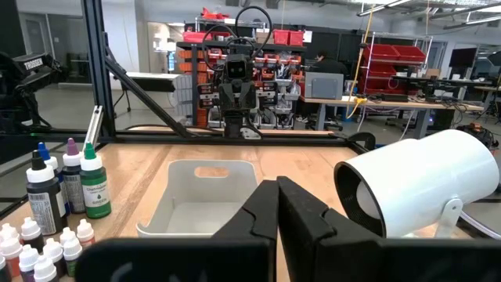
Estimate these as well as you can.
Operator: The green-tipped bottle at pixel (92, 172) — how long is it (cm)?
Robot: 11.7 cm.
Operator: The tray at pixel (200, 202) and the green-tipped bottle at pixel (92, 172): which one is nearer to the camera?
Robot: The green-tipped bottle.
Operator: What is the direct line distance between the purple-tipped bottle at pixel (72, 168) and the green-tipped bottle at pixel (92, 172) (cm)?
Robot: 3.9 cm.
